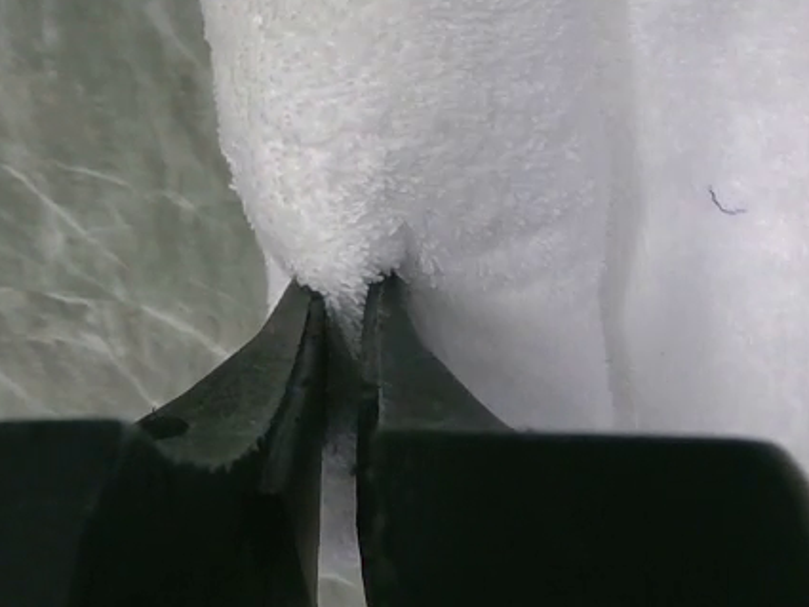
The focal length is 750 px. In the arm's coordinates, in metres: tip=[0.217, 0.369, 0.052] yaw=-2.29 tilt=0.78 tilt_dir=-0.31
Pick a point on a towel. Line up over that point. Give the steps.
Towel: pixel (587, 29)
Spot straight below the gripper: (417, 245)
Gap right in the image: about 0.041 m
Gap up in the image: about 0.050 m
Image right, in the arm's axes = (cos(yaw), sin(yaw)) = (cos(-2.29), sin(-2.29)) = (-0.659, -0.752)
Image up, in the arm's axes = (-sin(yaw), cos(yaw)) = (0.752, -0.659)
Move = gap right * image right + gap up * image up = 0.041 * (-0.659, -0.752) + 0.050 * (0.752, -0.659) = (0.011, -0.064) m
Goal = tip + move = (0.217, 0.369) + (0.011, -0.064) = (0.228, 0.305) m
Length of the move = sqrt(0.011^2 + (-0.064)^2) = 0.065 m
Lined up already (within 0.02 m)? 0.065 >= 0.02, so no
